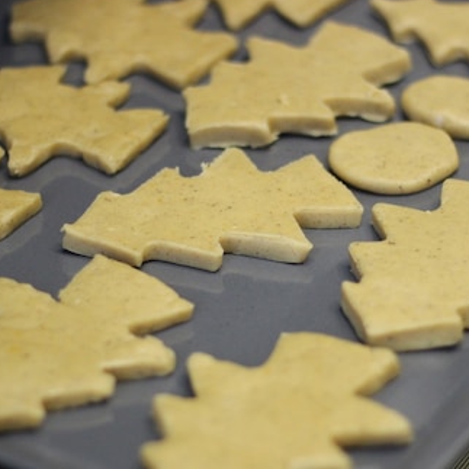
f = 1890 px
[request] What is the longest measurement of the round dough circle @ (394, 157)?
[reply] 0.047 m.
